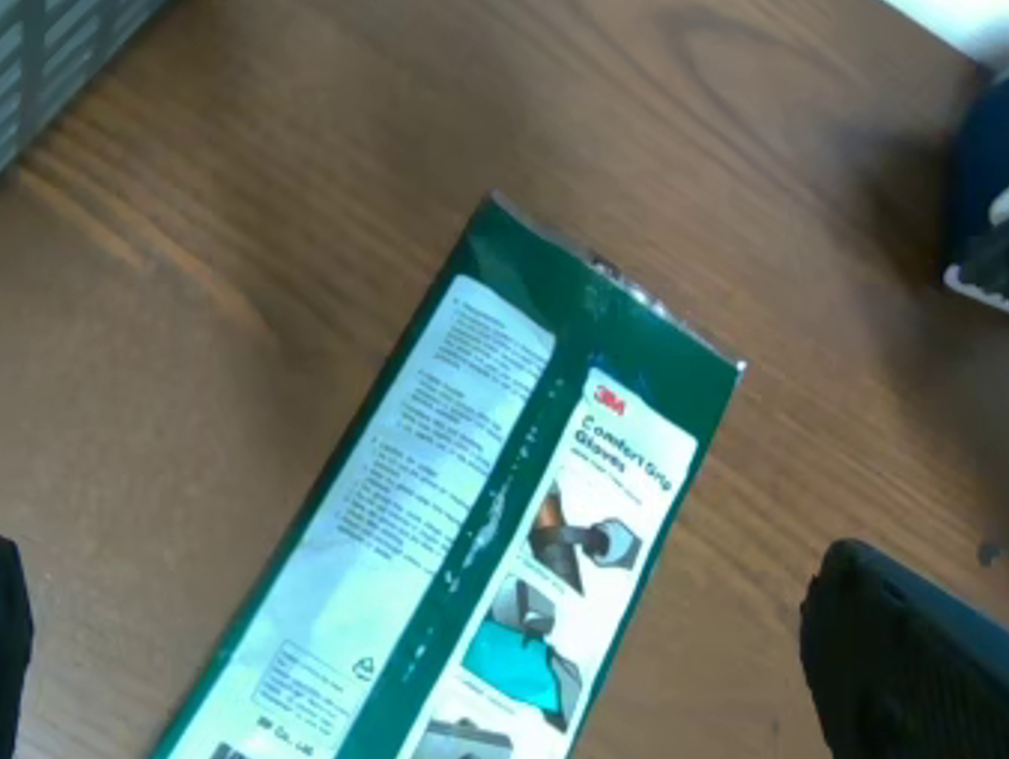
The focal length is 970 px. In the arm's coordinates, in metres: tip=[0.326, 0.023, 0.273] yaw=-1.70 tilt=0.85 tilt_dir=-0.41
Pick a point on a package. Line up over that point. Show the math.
Package: pixel (407, 670)
Where the gripper would land: (164, 598)
Error right in the image ≈ 0.088 m
Error up in the image ≈ -0.024 m
Image right, in the arm's axes = (cos(yaw), sin(yaw)) = (cos(-1.70), sin(-1.70)) = (-0.129, -0.992)
Image up, in the arm's axes = (-sin(yaw), cos(yaw)) = (0.992, -0.129)
Move = error right * image right + error up * image up = 0.088 * (-0.129, -0.992) + (-0.024) * (0.992, -0.129) = (-0.035, -0.084) m
Target = tip + move = (0.326, 0.023) + (-0.035, -0.084) = (0.291, -0.061) m
Distance to move = sqrt((-0.035)^2 + (-0.084)^2) = 0.091 m
Lined up to begin with (within 0.02 m)? 0.091 >= 0.02, so no
